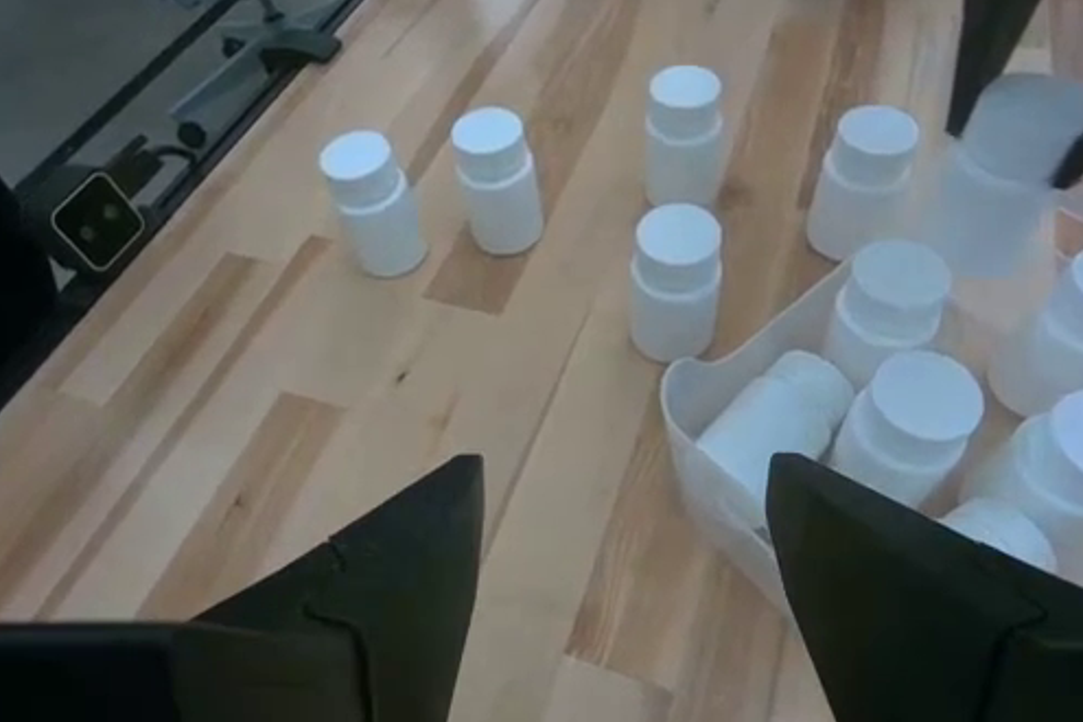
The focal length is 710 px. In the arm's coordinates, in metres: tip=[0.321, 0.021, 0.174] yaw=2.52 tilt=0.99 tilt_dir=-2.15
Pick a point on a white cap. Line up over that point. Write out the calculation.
White cap: pixel (685, 88)
Going straight down, the gripper lands at: (619, 710)
Gap right in the picture ≈ 0.043 m
Gap up in the picture ≈ 0.267 m
Picture right, in the arm's axes = (cos(yaw), sin(yaw)) = (cos(2.52), sin(2.52)) = (-0.813, 0.582)
Picture up, in the arm's axes = (-sin(yaw), cos(yaw)) = (-0.582, -0.813)
Move = gap right * picture right + gap up * picture up = 0.043 * (-0.813, 0.582) + 0.267 * (-0.582, -0.813) = (-0.190, -0.192) m
New position = tip + move = (0.321, 0.021) + (-0.190, -0.192) = (0.131, -0.171) m
Length of the move = sqrt((-0.190)^2 + (-0.192)^2) = 0.270 m
Lined up to begin with (within 0.02 m)? 0.270 >= 0.02, so no
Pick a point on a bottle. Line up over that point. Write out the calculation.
Bottle: pixel (370, 191)
Going straight down, the gripper lands at: (619, 710)
Gap right in the picture ≈ -0.113 m
Gap up in the picture ≈ 0.221 m
Picture right, in the arm's axes = (cos(yaw), sin(yaw)) = (cos(2.52), sin(2.52)) = (-0.813, 0.582)
Picture up, in the arm's axes = (-sin(yaw), cos(yaw)) = (-0.582, -0.813)
Move = gap right * picture right + gap up * picture up = -0.113 * (-0.813, 0.582) + 0.221 * (-0.582, -0.813) = (-0.037, -0.245) m
New position = tip + move = (0.321, 0.021) + (-0.037, -0.245) = (0.284, -0.224) m
Length of the move = sqrt((-0.037)^2 + (-0.245)^2) = 0.248 m
Lined up to begin with (within 0.02 m)? 0.248 >= 0.02, so no
